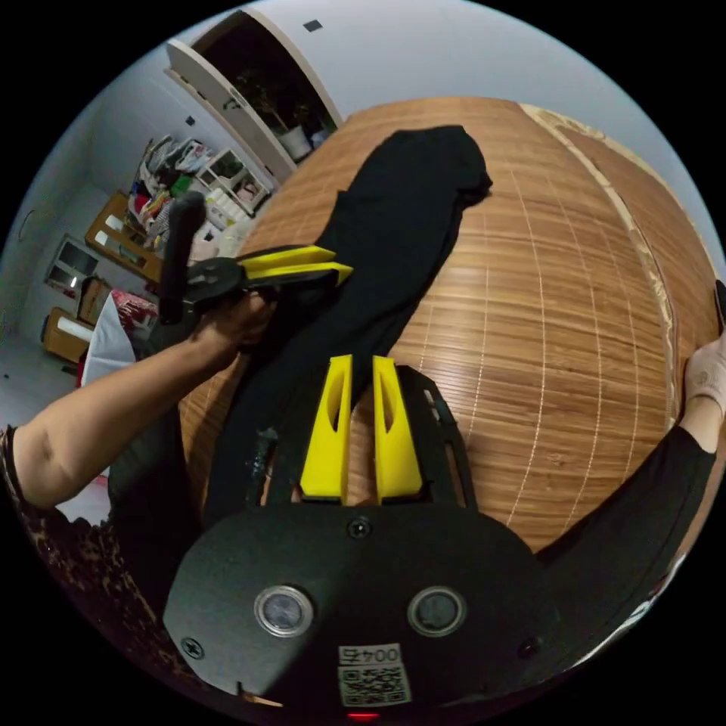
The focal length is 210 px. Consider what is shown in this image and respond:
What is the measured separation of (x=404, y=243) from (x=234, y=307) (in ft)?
0.668

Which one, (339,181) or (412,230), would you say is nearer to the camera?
(412,230)

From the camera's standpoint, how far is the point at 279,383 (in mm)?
233

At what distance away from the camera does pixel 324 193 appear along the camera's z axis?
1.100ft

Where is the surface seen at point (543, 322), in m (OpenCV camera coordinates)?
(0.172, -0.045, 0.157)

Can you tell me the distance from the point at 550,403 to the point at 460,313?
0.120 metres

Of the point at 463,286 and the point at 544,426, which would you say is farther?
the point at 463,286

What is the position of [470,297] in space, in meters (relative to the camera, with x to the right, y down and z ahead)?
(0.106, -0.073, 0.191)

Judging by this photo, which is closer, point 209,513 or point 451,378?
point 451,378

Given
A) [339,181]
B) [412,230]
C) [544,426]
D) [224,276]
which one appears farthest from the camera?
[339,181]

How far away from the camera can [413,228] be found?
0.225 meters

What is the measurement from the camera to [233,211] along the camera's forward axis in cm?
141.6

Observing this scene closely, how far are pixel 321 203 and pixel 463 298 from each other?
0.334 metres

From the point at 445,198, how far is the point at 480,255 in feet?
0.341

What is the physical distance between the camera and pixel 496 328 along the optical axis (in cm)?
17.5

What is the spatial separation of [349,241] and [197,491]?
1.580 ft

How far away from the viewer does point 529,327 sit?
16.2 cm

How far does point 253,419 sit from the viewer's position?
0.237 meters

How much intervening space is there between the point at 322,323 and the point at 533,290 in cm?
23.2

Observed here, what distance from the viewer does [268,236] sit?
354 mm

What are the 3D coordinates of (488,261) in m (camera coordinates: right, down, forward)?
(0.137, -0.119, 0.191)

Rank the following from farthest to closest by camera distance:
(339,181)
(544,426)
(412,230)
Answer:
(339,181)
(412,230)
(544,426)

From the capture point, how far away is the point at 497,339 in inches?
6.78
